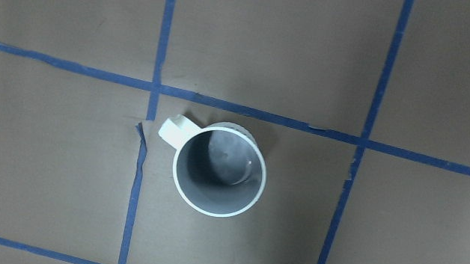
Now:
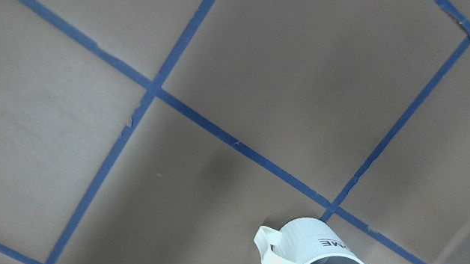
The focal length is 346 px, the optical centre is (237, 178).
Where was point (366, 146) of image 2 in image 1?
out of view
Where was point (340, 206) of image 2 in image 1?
out of view
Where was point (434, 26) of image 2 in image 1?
out of view
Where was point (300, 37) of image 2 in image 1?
out of view
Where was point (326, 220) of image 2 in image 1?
out of view
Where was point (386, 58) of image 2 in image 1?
out of view
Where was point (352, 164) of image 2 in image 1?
out of view
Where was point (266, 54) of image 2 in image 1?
out of view
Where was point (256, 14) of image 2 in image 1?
out of view
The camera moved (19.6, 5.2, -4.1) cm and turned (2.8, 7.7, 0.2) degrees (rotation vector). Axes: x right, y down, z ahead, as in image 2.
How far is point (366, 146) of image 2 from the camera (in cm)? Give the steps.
Match in image 1: out of view, so can't triangulate
Depth by eye ~ 44.1 cm
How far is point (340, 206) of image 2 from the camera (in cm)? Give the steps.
Match in image 1: out of view, so can't triangulate
Depth by eye ~ 45.4 cm
